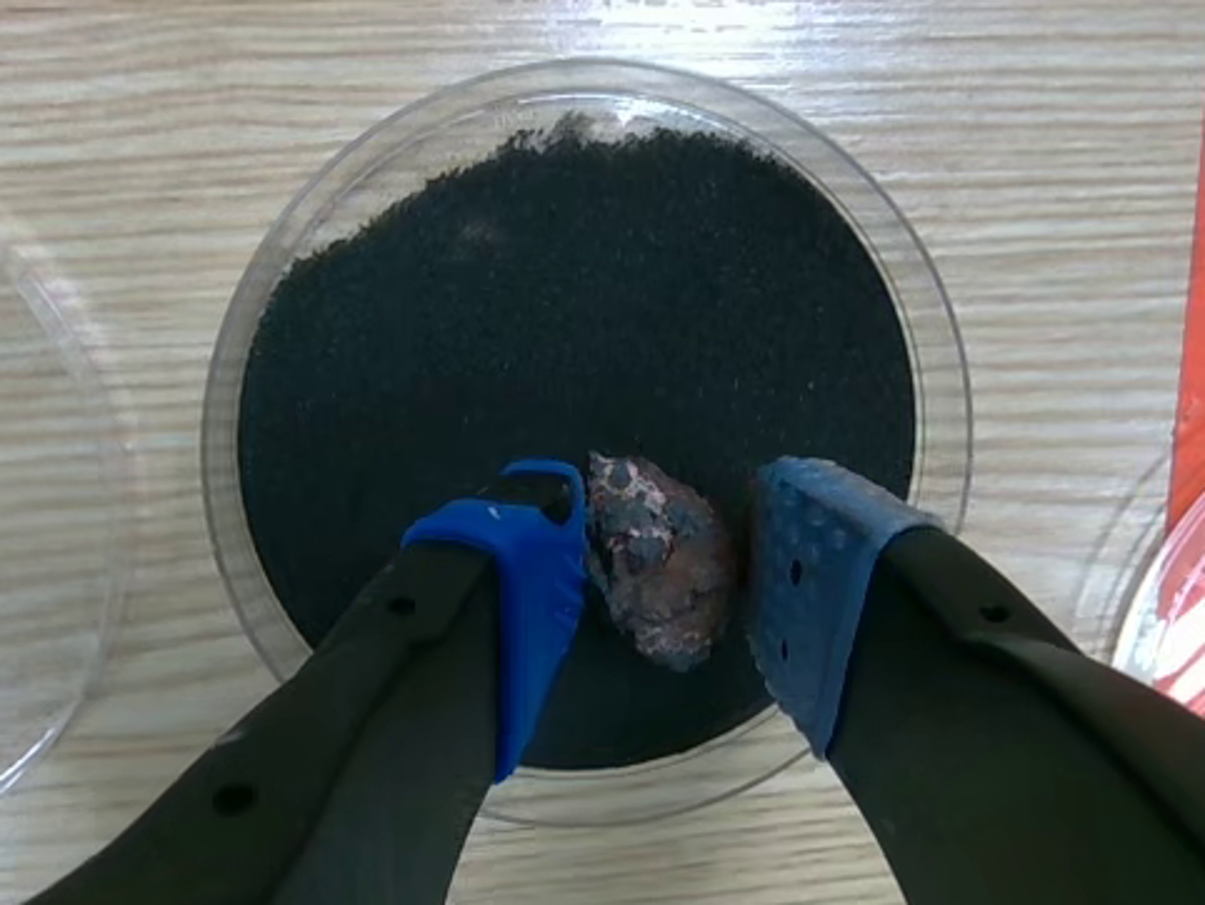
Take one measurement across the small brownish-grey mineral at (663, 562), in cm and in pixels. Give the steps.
Actual size ≈ 2.1 cm
Endpoints: (588, 562), (736, 562)
Apparent size = 736 - 588 = 148 px
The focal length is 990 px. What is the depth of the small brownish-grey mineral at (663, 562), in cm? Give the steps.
Distance from the camera = focal length * actual size / apparent size = 990 * 2.1 / 148 = 14.0 cm
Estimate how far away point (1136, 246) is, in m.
0.128
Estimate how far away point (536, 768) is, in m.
0.133
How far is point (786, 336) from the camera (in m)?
0.123
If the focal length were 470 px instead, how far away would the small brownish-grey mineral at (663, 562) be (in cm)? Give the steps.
Distance from the camera = focal length * actual size / apparent size = 470 * 2.1 / 148 = 6.7 cm
